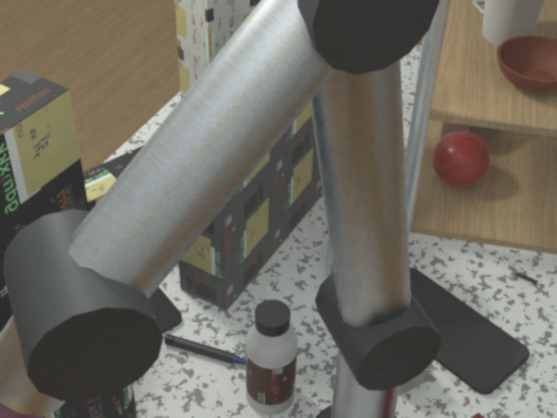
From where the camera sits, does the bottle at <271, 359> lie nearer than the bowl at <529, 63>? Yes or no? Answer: Yes
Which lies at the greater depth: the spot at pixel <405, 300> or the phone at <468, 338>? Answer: The phone at <468, 338>
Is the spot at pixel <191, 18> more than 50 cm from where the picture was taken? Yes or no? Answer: Yes
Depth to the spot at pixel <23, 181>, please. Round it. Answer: 76 cm
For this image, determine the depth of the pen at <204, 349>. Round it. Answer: 83 cm
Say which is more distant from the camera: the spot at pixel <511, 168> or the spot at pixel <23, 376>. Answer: The spot at pixel <511, 168>
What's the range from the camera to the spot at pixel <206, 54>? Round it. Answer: 95 cm
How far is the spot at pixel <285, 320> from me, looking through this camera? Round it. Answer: 73 cm
